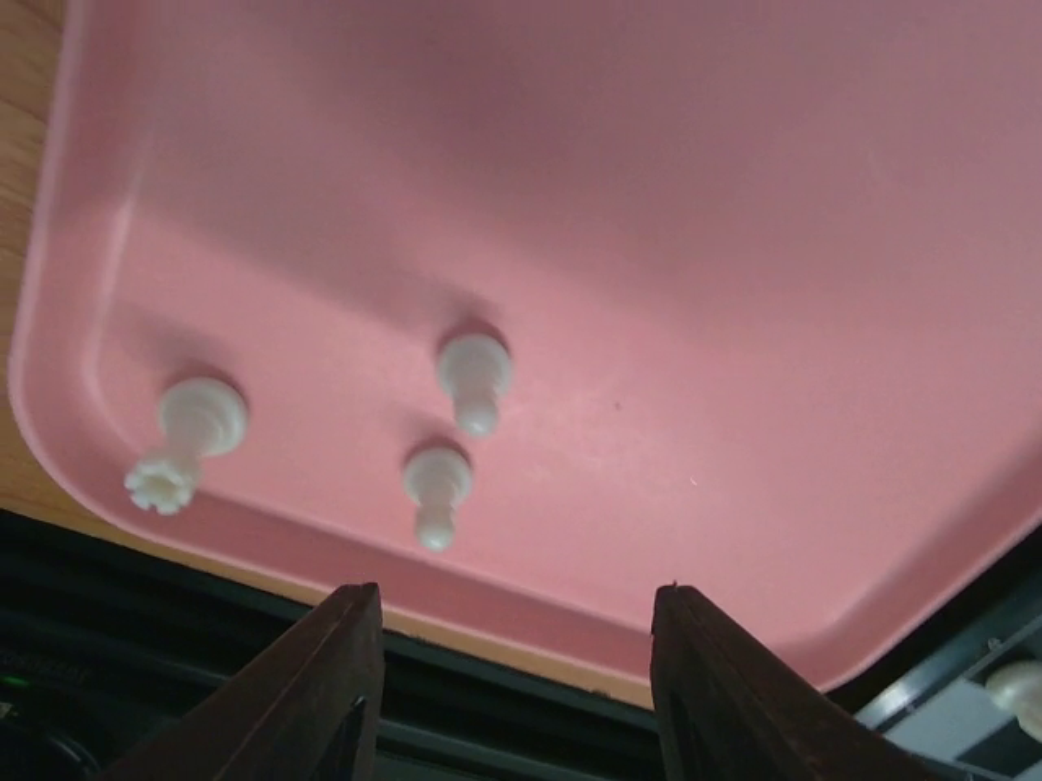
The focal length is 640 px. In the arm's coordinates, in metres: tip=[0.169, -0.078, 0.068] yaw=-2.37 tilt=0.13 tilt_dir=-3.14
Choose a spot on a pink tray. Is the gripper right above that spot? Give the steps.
Pink tray: at (743, 228)
Spot straight below the gripper: (497, 424)
Gap right in the image ≈ 0.050 m
Gap up in the image ≈ 0.044 m
Image right, in the arm's axes = (cos(yaw), sin(yaw)) = (cos(-2.37), sin(-2.37)) = (-0.717, -0.697)
Image up, in the arm's axes = (-sin(yaw), cos(yaw)) = (0.697, -0.717)
Move = gap right * image right + gap up * image up = 0.050 * (-0.717, -0.697) + 0.044 * (0.697, -0.717) = (-0.005, -0.066) m
New position = tip + move = (0.169, -0.078) + (-0.005, -0.066) = (0.164, -0.144) m
Distance to move = sqrt((-0.005)^2 + (-0.066)^2) = 0.066 m
Lined up (within 0.02 m)? 0.066 >= 0.02, so no
